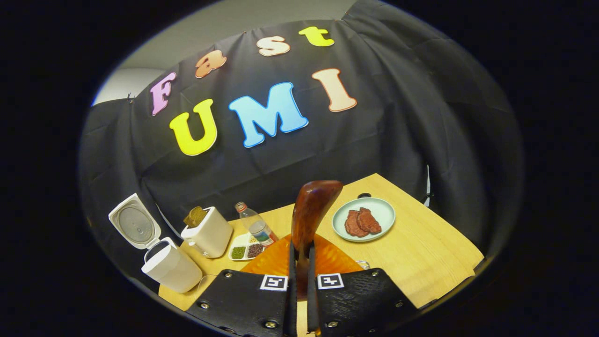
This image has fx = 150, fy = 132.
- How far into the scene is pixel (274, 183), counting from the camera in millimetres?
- 783 millimetres
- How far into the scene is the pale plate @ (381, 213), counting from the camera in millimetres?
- 411 millimetres
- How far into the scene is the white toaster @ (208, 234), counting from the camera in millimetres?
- 460 millimetres
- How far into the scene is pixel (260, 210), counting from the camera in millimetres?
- 825 millimetres
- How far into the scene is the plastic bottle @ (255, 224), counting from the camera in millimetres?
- 393 millimetres
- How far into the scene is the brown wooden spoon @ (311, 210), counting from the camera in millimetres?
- 91 millimetres
